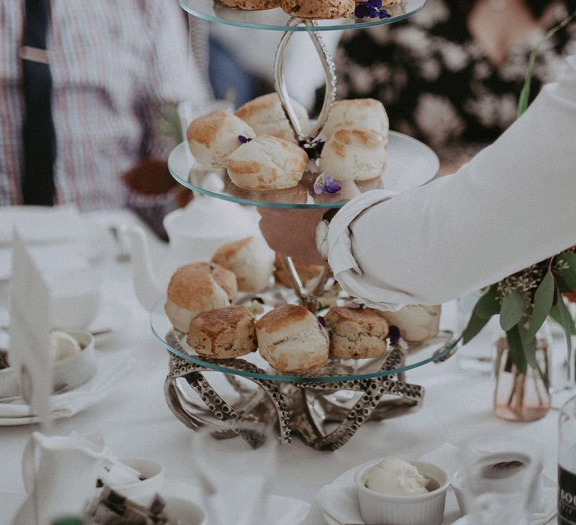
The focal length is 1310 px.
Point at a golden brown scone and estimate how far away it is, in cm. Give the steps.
Location: (267, 164)
Edge pixels: (228, 167), (307, 160)
Span in pixels = sqrt((307 - 228)**2 + (167 - 160)**2) = 79 px
True span ~ 6.7 cm
Distance from the camera = focal length * true span / span in pixels = 1310 * 6.7 / 79 = 111.1 cm
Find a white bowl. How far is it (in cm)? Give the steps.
Location: (502, 484)
Edge pixels: (450, 484), (540, 478)
Span in pixels = sqrt((540 - 450)**2 + (484 - 478)**2) = 90 px
True span ~ 5.9 cm
Distance from the camera = focal length * true span / span in pixels = 1310 * 5.9 / 90 = 85.9 cm
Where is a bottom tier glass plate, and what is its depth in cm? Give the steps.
Location: (319, 375)
Edge pixels: (163, 346), (445, 357)
Span in pixels = sqrt((445 - 163)**2 + (357 - 346)**2) = 282 px
True span ~ 23.9 cm
Distance from the camera = focal length * true span / span in pixels = 1310 * 23.9 / 282 = 111.0 cm
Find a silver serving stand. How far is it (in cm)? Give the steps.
Location: (302, 390)
Edge pixels: (287, 441), (314, 24)
Span in pixels = sqrt((314 - 287)**2 + (441 - 24)**2) = 418 px
True span ~ 36.7 cm
Distance from the camera = focal length * true span / span in pixels = 1310 * 36.7 / 418 = 115.0 cm
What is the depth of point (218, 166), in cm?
114.5
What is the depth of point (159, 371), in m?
1.282
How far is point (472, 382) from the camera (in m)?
1.261
